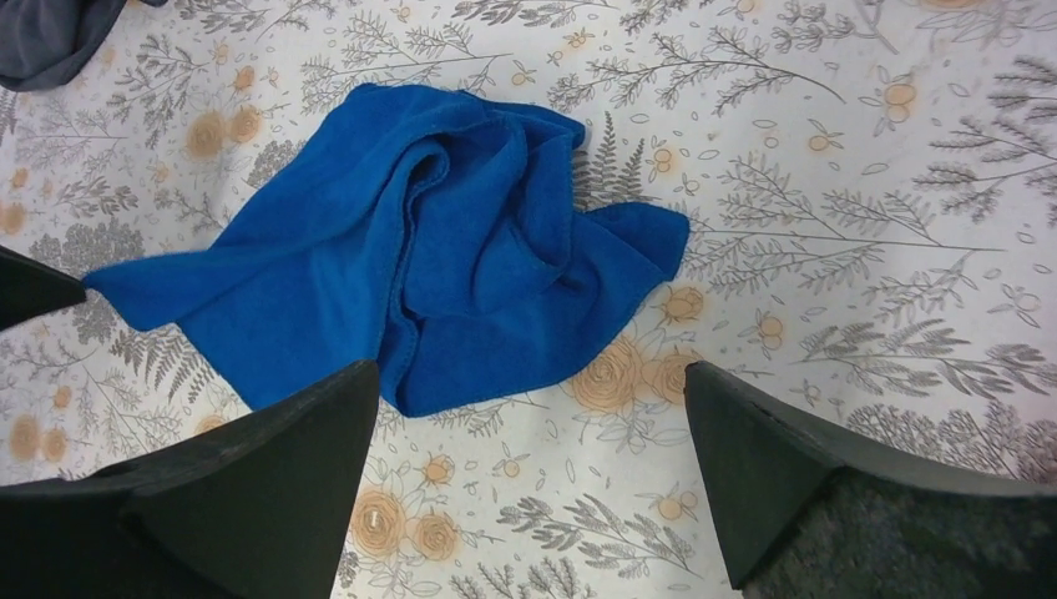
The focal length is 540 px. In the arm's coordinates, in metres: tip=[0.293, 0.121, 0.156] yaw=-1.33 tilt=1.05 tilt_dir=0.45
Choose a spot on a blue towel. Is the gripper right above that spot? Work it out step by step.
Blue towel: pixel (413, 256)
Going straight down, the gripper lands at: (629, 374)
Error right in the picture ≈ -0.107 m
Error up in the picture ≈ 0.062 m
Picture right, in the arm's axes = (cos(yaw), sin(yaw)) = (cos(-1.33), sin(-1.33)) = (0.238, -0.971)
Picture up, in the arm's axes = (-sin(yaw), cos(yaw)) = (0.971, 0.238)
Move = error right × picture right + error up × picture up = -0.107 × (0.238, -0.971) + 0.062 × (0.971, 0.238) = (0.035, 0.119) m
Target = tip + move = (0.293, 0.121) + (0.035, 0.119) = (0.328, 0.240) m
Distance to move = √(0.035² + 0.119²) = 0.124 m
Lined up (within 0.02 m)? 0.124 ≥ 0.02, so no
